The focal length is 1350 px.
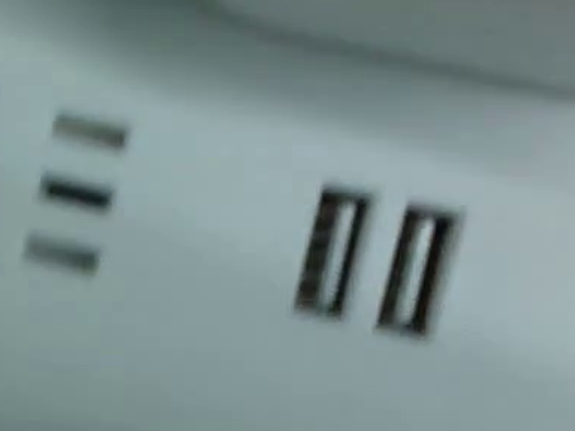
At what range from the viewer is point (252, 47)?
149 mm

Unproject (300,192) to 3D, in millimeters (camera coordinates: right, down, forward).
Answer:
(1, -2, 148)

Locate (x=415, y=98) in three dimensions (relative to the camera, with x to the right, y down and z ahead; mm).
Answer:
(13, -12, 151)

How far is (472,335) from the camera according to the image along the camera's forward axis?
15.0 centimetres

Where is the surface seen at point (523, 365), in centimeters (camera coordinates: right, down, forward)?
(2.5, 1.6, 15.1)

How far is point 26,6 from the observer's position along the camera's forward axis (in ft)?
0.478

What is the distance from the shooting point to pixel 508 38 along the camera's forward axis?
0.447 feet

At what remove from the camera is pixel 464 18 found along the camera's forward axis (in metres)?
0.132

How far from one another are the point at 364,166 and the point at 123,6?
0.031 meters

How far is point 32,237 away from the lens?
0.144m

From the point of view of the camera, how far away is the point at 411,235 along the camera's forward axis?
0.150 metres

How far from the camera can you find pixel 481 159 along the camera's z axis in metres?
0.152

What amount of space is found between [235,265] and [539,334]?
0.108 feet

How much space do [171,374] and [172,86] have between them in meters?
0.031

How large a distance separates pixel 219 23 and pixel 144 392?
0.133 ft

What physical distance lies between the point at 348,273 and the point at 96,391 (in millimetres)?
30

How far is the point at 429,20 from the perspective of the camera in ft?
0.444

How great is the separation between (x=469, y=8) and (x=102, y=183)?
0.042 metres
